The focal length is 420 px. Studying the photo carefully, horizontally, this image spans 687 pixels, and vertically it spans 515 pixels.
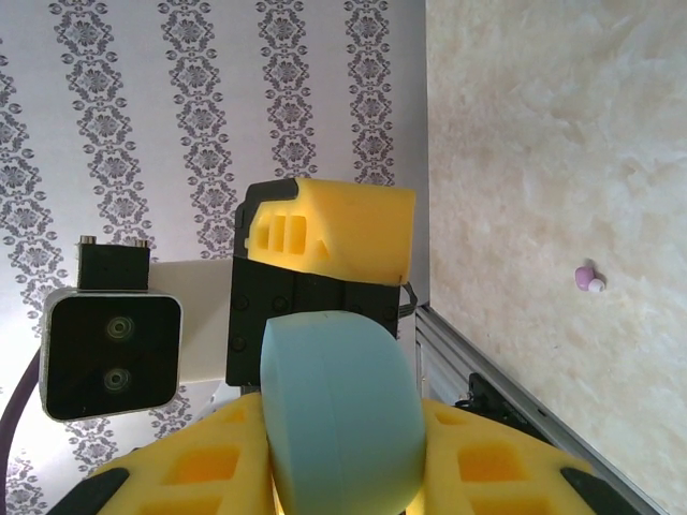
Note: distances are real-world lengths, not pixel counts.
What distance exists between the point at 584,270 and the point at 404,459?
36.0 centimetres

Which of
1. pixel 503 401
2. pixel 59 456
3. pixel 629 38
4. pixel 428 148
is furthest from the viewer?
pixel 59 456

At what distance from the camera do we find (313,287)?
0.169m

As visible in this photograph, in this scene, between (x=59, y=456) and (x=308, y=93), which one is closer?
(x=308, y=93)

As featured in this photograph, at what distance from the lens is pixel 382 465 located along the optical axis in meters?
0.070

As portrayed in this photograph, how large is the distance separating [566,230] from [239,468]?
1.333 feet

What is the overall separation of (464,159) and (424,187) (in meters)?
0.193

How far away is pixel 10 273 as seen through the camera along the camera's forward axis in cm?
63.1

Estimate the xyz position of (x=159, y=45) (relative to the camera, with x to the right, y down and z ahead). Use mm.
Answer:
(-264, -311, 600)

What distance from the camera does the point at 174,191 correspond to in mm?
657

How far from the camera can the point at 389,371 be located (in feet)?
0.256

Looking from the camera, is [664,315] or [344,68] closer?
[664,315]

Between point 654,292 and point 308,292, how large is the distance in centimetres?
28.8

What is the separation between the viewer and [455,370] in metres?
0.677

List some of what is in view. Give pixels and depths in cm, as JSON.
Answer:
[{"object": "pink earbud", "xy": [589, 279], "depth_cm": 36.5}, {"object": "case", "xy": [338, 420], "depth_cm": 7.0}]

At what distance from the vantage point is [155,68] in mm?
606

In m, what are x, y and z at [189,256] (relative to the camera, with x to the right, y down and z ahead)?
(-0.253, -0.008, 0.690)

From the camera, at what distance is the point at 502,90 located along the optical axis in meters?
0.459
